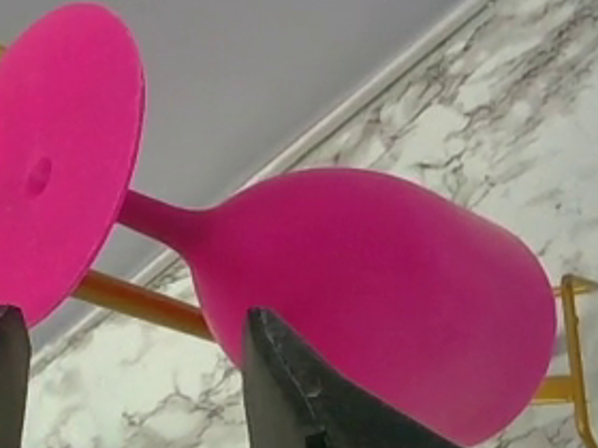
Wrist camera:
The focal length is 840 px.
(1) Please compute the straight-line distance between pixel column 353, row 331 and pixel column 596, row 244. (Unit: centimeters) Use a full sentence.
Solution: The real-world distance between pixel column 353, row 331 and pixel column 596, row 244 is approximately 27.4 centimeters.
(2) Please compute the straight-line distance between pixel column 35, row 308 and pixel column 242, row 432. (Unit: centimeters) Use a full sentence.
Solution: The real-world distance between pixel column 35, row 308 and pixel column 242, row 432 is approximately 40.4 centimeters.
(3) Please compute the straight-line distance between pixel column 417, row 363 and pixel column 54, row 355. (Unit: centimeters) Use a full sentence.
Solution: The real-world distance between pixel column 417, row 363 and pixel column 54, row 355 is approximately 50.5 centimeters.
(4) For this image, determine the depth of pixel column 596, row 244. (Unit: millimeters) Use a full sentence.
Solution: Pixel column 596, row 244 lies at roughly 451 millimeters from the camera.
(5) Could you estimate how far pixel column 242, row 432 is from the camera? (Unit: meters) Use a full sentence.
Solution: The depth of pixel column 242, row 432 is 0.540 meters.
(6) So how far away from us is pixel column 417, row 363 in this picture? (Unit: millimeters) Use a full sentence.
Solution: The distance from the camera to pixel column 417, row 363 is 224 millimeters.
